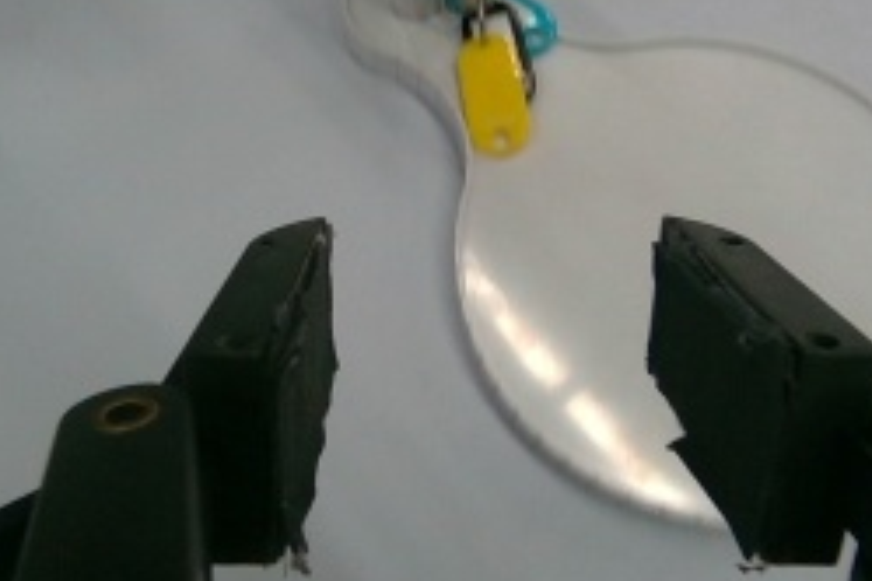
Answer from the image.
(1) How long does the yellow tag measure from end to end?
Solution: 46 mm
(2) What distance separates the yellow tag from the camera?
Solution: 272 mm
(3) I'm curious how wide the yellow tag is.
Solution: 21 mm
